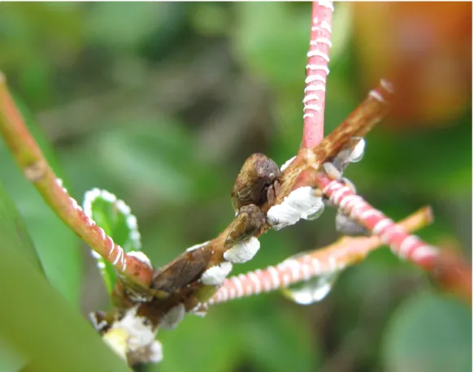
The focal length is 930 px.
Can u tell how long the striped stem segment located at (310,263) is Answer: 3.5 centimetres.
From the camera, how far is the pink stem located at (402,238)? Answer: 9.9 centimetres.
